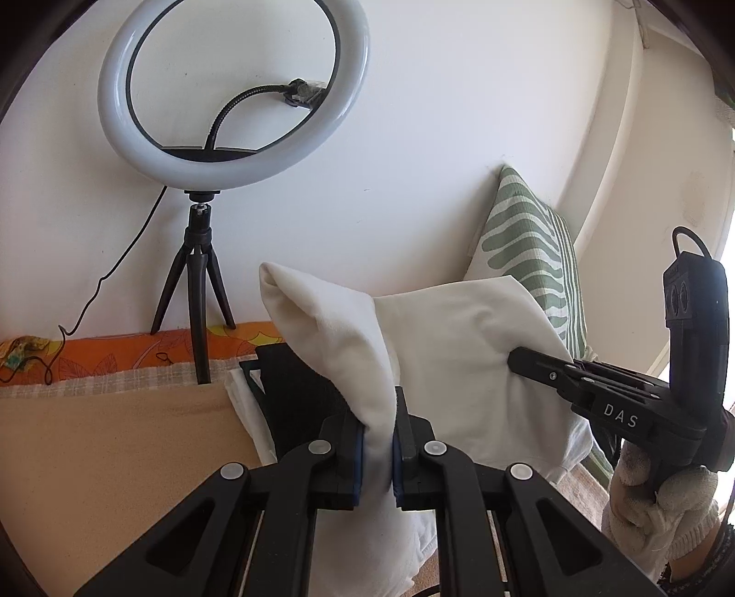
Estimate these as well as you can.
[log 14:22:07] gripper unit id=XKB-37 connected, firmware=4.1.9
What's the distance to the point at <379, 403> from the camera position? about 9.0 centimeters
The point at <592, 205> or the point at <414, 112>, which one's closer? the point at <414, 112>
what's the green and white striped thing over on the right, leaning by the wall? it's a cushion with a green and white pattern.
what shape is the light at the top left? a round ring
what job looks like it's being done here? it looks like a white cloth is being picked up and handled with grippers, maybe to fold it.
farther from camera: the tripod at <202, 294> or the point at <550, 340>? the tripod at <202, 294>
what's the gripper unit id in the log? XKB-37
